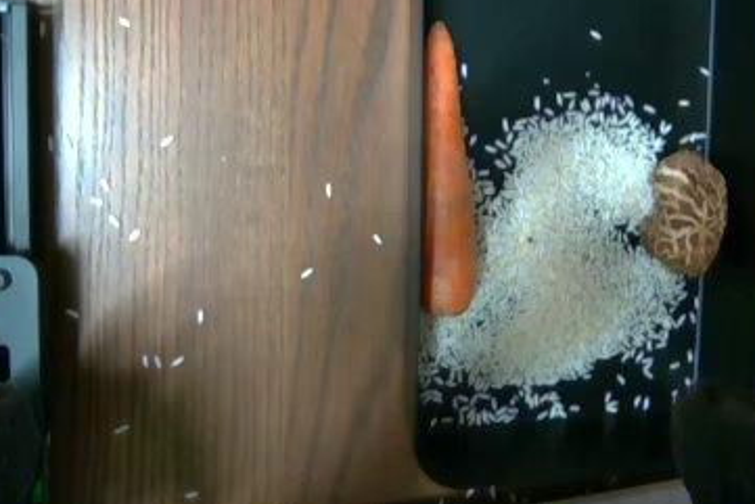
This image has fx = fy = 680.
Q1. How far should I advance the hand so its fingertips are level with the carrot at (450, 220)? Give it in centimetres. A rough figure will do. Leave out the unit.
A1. 20

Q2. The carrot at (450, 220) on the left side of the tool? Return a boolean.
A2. false

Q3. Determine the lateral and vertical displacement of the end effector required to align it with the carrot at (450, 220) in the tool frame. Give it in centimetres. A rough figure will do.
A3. 4 right, 8 down

